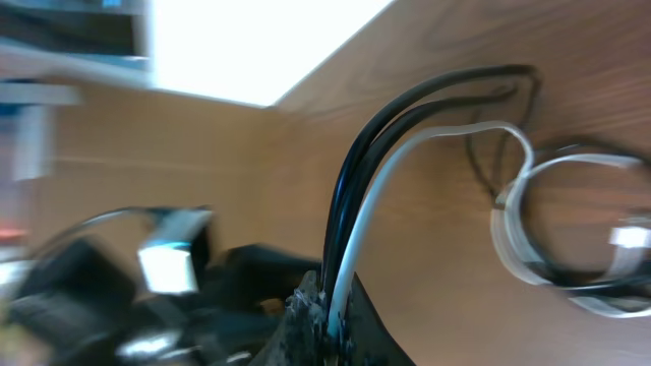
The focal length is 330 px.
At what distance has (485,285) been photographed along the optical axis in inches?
13.90

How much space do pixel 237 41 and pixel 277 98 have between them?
1.036 feet

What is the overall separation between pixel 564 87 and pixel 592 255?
0.149 metres

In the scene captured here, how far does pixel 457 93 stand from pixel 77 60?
94.9 cm

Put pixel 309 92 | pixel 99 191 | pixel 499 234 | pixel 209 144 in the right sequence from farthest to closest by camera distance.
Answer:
pixel 209 144 → pixel 99 191 → pixel 309 92 → pixel 499 234

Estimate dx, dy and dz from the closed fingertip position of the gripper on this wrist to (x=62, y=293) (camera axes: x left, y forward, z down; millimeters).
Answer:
(177, 128, 42)

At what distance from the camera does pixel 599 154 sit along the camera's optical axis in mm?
269

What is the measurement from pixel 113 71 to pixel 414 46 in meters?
0.810

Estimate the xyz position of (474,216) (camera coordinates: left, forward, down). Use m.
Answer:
(-0.172, 0.371, 0.039)

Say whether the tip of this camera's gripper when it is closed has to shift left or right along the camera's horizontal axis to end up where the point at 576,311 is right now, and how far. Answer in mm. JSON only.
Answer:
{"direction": "right", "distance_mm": 215}

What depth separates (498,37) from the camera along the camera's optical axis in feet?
1.177

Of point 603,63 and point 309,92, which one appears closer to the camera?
point 603,63

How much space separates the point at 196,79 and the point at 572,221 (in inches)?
35.45

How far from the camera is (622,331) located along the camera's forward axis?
250 mm

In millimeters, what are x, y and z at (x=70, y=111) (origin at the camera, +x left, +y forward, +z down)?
(660, 858, -184)

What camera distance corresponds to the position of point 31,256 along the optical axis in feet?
2.631

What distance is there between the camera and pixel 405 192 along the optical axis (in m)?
0.477

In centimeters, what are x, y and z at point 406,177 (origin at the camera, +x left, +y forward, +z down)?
(-12.1, 47.7, -0.6)

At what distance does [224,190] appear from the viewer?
3.350ft

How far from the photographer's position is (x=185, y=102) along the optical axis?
3.230ft

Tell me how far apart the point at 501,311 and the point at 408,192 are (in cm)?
19.1

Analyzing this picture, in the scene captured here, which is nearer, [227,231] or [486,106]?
[486,106]

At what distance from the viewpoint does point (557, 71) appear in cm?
30.2

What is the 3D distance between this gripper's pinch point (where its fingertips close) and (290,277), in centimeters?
18.0

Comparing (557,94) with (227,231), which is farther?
(227,231)

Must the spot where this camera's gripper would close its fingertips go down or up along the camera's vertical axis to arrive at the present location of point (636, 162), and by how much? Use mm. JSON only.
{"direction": "up", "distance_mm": 49}

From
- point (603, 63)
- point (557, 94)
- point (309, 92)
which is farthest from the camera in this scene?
point (309, 92)
